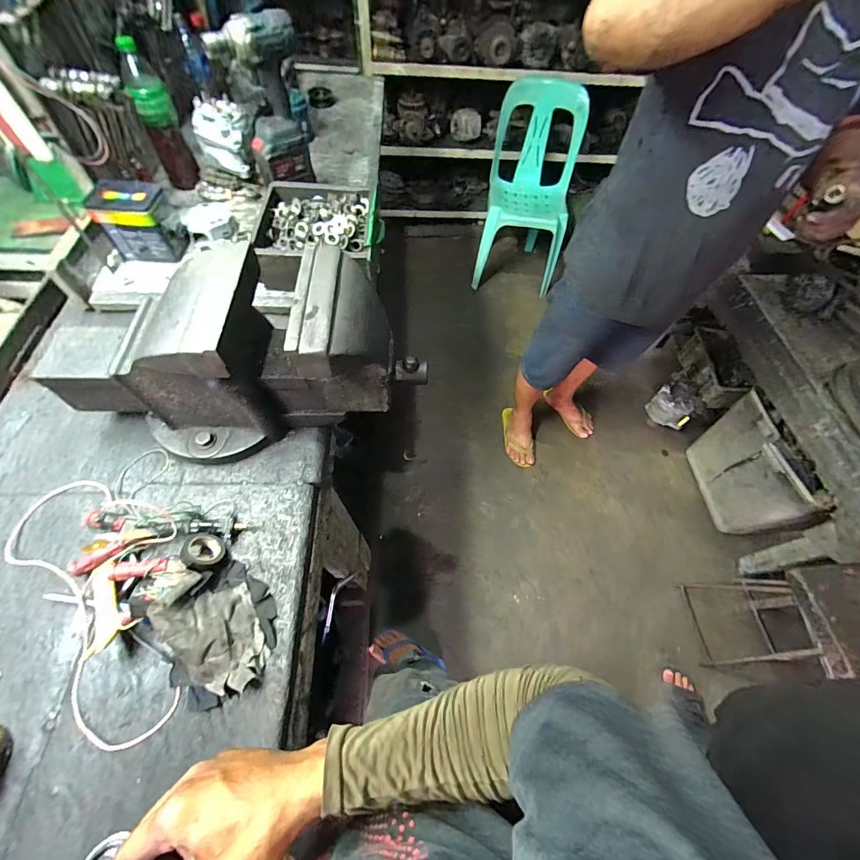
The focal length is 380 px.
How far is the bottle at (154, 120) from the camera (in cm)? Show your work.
Endpoints: (118, 35), (195, 187)
Real span ~ 38.2 cm
Span in the image = sqrt((195 - 118)**2 + (187 - 35)**2) = 170 px
Distance from the camera = focal length * real span / span in the image = 380 * 38.2 / 170 = 85.4 cm
